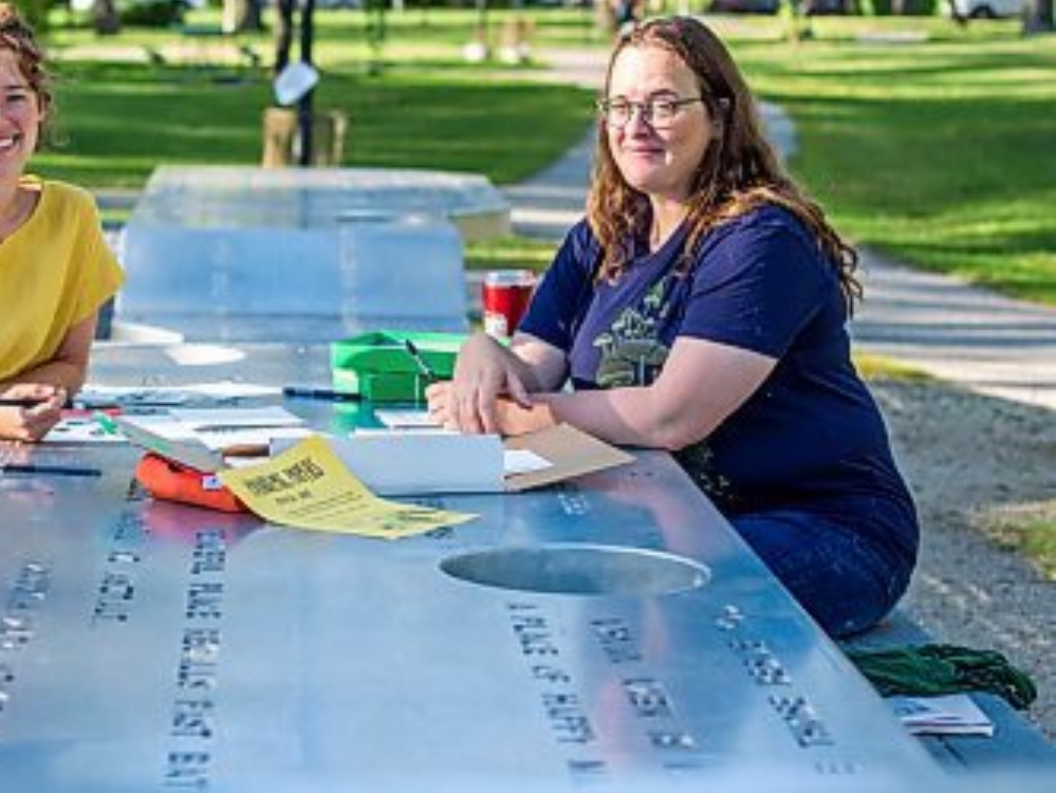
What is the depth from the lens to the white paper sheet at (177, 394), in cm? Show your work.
Opposite edges: (75, 398), (281, 392)
Physical size parallel to the image plane ≈ 38.6 cm
Size in pixels = √((281 - 75)² + (398 - 392)²) = 206 px
Focal length ≈ 2970 px
Depth = focal length · physical size / size in pixels = 2970 · 38.6 / 206 = 556.5 cm
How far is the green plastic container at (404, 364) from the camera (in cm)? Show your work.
Opposite edges: (331, 368), (454, 368)
Physical size parallel to the image plane ≈ 22.4 cm
Size in pixels = 454 - 331 = 123 px
Depth = focal length · physical size / size in pixels = 2970 · 22.4 / 123 = 540.9 cm
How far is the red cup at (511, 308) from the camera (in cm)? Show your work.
Opposite edges: (508, 269), (508, 340)
Physical size parallel to the image plane ≈ 14.9 cm
Size in pixels = 340 - 269 = 71 px
Depth = focal length · physical size / size in pixels = 2970 · 14.9 / 71 = 623.3 cm
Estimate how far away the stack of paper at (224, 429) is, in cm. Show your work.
Opposite edges: (132, 423), (303, 419)
Physical size parallel to the image plane ≈ 28.5 cm
Size in pixels = √((303 - 132)² + (423 - 419)²) = 171 px
Depth = focal length · physical size / size in pixels = 2970 · 28.5 / 171 = 495.0 cm
